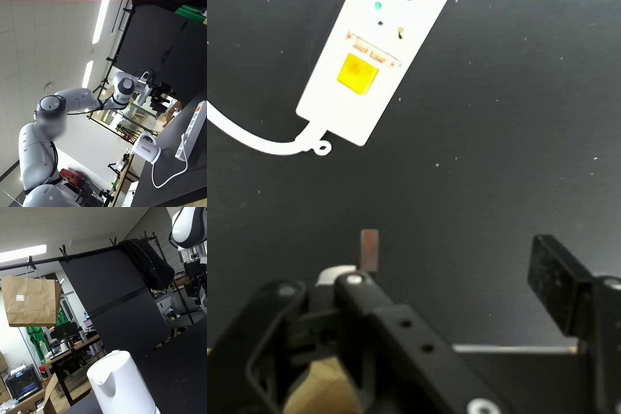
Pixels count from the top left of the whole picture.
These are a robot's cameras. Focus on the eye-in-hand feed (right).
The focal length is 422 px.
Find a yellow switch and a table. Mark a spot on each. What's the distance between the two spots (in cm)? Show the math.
Yellow switch: at (357, 73), depth ≈ 25.6 cm
Table: at (528, 145), depth ≈ 32.1 cm
Offset across the image ≈ 13.0 cm
Depth offset = 32.1 − 25.6 = 6.5 cm
Distance = √(offset across the image² + depth offset²) = √(13.0² + 6.5²) = 14.5 cm
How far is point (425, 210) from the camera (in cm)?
35.1
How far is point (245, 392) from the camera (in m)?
0.081
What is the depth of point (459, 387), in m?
0.074
